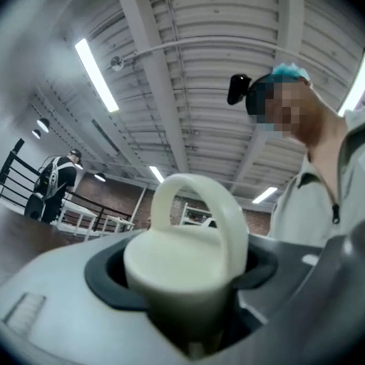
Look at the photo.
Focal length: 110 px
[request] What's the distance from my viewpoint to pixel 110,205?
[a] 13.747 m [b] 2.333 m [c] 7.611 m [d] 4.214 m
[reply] d
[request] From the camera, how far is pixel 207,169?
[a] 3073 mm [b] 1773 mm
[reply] a
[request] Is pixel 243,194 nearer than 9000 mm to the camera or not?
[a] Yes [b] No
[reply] a
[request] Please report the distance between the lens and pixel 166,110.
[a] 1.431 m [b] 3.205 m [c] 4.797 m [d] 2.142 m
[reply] a
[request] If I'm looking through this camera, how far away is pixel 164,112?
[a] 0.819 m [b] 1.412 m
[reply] b
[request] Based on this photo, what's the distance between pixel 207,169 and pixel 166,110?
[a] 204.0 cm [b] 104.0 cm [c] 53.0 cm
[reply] a
